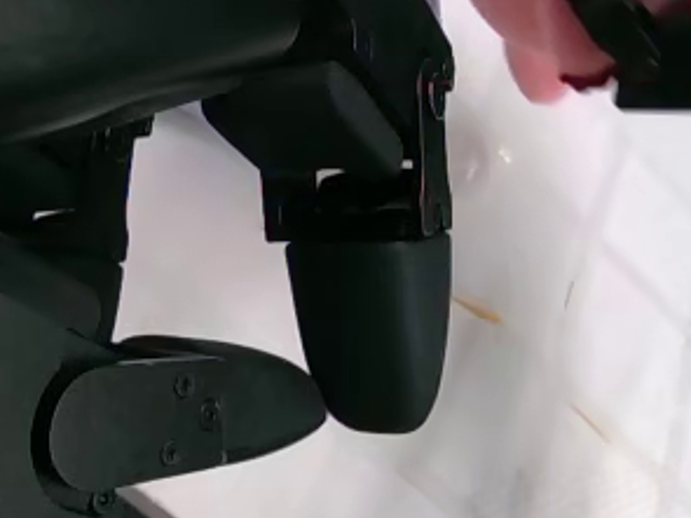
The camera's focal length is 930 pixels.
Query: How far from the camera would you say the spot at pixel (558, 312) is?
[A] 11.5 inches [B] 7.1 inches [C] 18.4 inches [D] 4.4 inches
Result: C
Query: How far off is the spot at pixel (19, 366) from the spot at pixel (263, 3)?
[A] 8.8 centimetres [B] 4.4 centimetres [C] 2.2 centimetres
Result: B
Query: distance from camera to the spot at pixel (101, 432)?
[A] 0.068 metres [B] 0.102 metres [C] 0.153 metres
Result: B
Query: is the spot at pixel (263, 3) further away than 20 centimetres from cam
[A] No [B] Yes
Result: A
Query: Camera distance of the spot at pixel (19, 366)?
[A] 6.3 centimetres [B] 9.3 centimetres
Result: B
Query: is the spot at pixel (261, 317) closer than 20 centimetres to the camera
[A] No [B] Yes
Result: A
